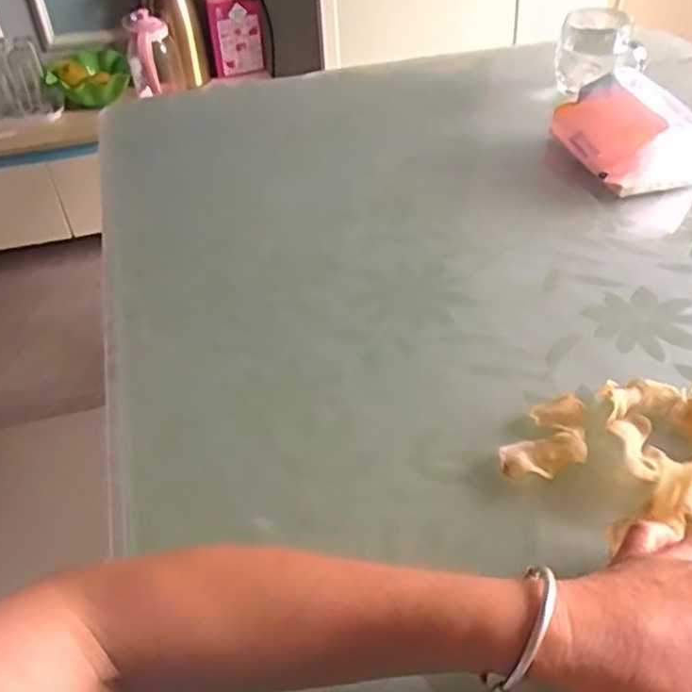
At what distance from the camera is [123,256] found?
1.882ft

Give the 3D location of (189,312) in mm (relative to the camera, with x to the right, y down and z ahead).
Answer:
(-125, -27, 534)

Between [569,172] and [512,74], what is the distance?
248 millimetres

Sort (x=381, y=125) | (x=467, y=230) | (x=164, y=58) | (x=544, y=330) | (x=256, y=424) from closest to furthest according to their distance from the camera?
1. (x=256, y=424)
2. (x=544, y=330)
3. (x=467, y=230)
4. (x=381, y=125)
5. (x=164, y=58)

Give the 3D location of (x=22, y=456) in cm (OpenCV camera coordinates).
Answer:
(-43.1, 14.8, 87.0)

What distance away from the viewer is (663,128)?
0.629 meters

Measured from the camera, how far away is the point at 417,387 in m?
0.463

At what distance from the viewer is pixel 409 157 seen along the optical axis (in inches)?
29.39

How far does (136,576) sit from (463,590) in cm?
13.8

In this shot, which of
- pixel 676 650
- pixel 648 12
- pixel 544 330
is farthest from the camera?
pixel 648 12

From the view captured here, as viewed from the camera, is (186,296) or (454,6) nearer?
(186,296)

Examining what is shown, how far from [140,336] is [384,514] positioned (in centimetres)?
25.0

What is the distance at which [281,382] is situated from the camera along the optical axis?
1.564ft

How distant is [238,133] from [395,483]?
54.3 centimetres

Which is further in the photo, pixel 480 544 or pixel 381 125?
pixel 381 125

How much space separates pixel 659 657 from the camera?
255 mm

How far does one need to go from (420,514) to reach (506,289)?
220 millimetres

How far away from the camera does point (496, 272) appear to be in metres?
0.562

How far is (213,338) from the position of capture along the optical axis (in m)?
0.514

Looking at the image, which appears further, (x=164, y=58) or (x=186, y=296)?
(x=164, y=58)

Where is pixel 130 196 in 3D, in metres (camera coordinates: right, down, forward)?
(-0.200, -0.139, 0.622)

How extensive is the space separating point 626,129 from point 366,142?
275 mm

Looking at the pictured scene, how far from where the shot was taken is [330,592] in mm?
278
